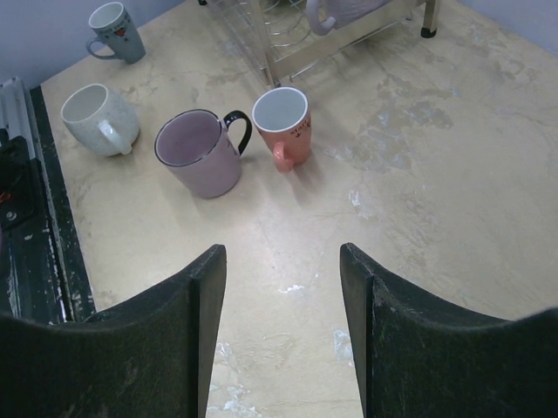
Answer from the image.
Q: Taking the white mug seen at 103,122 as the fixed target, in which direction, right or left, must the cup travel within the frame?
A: left
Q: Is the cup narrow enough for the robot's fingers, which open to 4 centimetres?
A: no
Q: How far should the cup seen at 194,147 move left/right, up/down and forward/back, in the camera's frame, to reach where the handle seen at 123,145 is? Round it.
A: 11 centimetres to the left, 1 centimetre up, 2 centimetres forward
